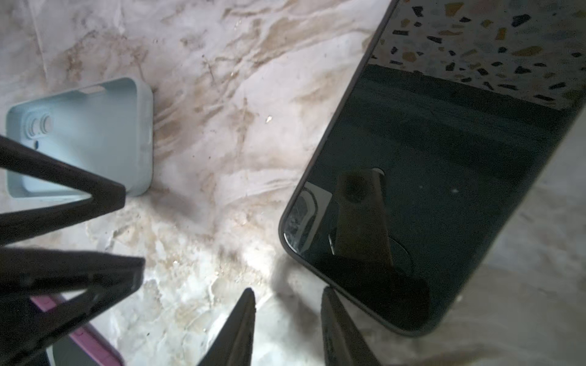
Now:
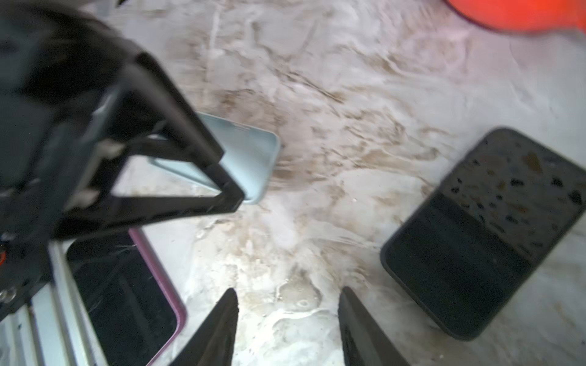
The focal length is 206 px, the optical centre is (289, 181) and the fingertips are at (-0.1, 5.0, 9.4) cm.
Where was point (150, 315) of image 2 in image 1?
out of view
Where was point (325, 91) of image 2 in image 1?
out of view
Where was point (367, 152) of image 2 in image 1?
[266, 32]
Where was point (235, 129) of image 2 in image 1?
[90, 98]
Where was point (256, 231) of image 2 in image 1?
[161, 226]
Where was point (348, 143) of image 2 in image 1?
[235, 35]
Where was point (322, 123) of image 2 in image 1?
[193, 25]
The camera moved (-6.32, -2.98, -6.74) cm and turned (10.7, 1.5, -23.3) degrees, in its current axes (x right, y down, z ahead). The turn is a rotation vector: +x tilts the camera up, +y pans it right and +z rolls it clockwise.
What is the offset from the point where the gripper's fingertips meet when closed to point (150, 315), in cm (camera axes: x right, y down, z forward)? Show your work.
In image 1: out of view, so can't triangulate
Depth ≈ 18.5 cm
Right of the camera ≈ -12.6 cm
Down from the camera ≈ 11.3 cm
Offset = (right, down, depth) − fingertips = (-12.6, 11.3, 18.5) − (-0.1, 5.0, 9.4) = (-12.5, 6.3, 9.1) cm
Would closing now pinch that exact spot? no
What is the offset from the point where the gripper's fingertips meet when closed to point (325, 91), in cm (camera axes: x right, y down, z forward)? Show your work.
In image 1: out of view, so can't triangulate
Depth ≈ 22.8 cm
Right of the camera ≈ 4.0 cm
Down from the camera ≈ -9.4 cm
Offset = (right, down, depth) − fingertips = (4.0, -9.4, 22.8) − (-0.1, 5.0, 9.4) = (4.1, -14.4, 13.4) cm
Would closing now pinch that exact spot? no
